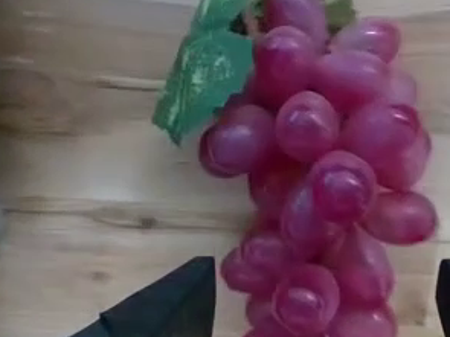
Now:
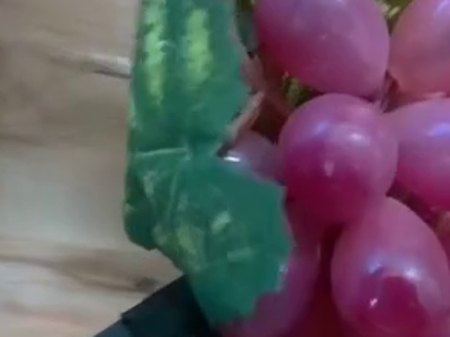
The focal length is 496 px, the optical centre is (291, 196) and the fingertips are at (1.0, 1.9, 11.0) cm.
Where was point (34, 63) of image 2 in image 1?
[68, 86]
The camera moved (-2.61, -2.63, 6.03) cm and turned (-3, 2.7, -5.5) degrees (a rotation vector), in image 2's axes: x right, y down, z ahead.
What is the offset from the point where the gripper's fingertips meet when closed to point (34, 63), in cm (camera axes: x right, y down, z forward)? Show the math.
Match in image 1: (68, 86)
Lens distortion: small
Without the rotation = (68, 86) rotated by (3, -2.7, 5.5) degrees = (49, 33)
Disparity in y = 33 - 63 = -30 px
Pixels from centre = 33 - 196 = -163 px
Depth = (focal length * move down - pixels from centre * move ahead) / disparity = (496 * (-2.63) - (-163) * 6.03) / (-30) = (-1304.48 - (-982.89)) / (-30) = -321.59 / (-30) = 10.7 cm
Right of the camera = (x - centre x) * depth / focal length = (34 - 291) * 10.7 / 496 = -5.5 cm
Down from the camera = (y - centre y) * depth / focal length = (63 - 196) * 10.7 / 496 = -2.9 cm
Offset = (right, down, depth) - fingertips = (-5.5, -2.9, 10.7) - (1.0, 1.9, 11.0) = (-6.5, -4.8, -0.3) cm
If I closed now, would that point be between the fingertips? no
